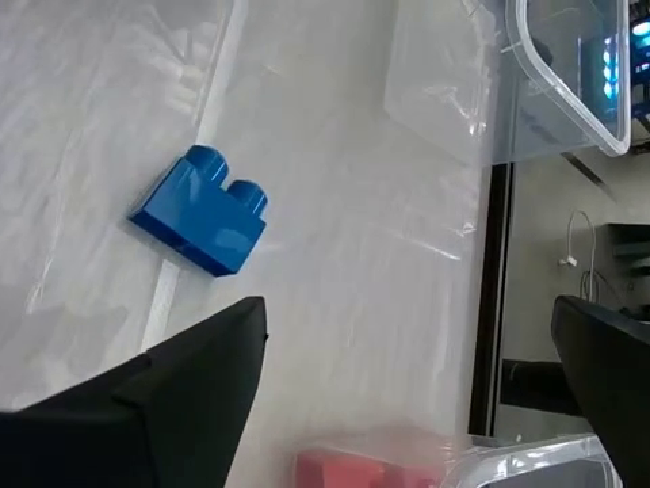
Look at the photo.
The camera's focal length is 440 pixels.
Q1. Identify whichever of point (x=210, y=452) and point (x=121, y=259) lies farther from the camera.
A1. point (x=121, y=259)

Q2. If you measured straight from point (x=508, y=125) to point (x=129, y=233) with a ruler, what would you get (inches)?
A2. 12.3

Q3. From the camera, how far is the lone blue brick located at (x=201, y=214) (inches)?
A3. 10.2

